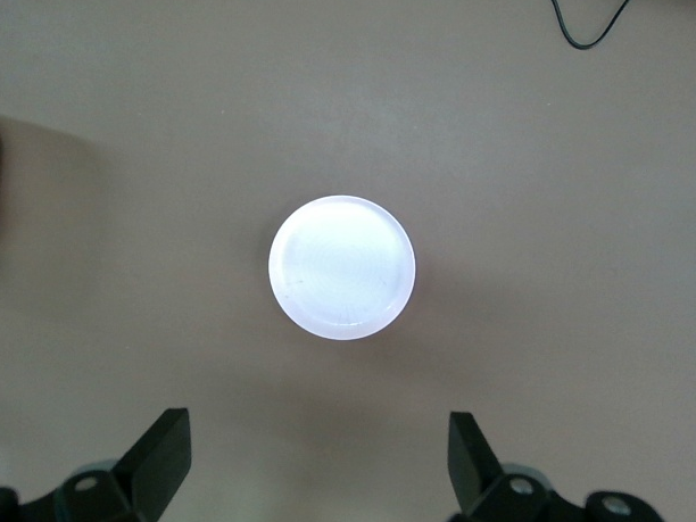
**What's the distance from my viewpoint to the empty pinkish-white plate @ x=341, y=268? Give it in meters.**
That's 0.565 m.

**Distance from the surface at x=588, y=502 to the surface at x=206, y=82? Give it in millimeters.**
It's about 580 mm.

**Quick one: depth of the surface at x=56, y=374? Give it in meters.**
About 0.633 m from the camera.

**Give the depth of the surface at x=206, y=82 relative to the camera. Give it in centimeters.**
It's roughly 55.1 cm from the lens.

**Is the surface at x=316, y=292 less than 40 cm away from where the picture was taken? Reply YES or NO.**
NO.

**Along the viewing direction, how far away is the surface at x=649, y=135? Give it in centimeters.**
Approximately 51.6 cm.

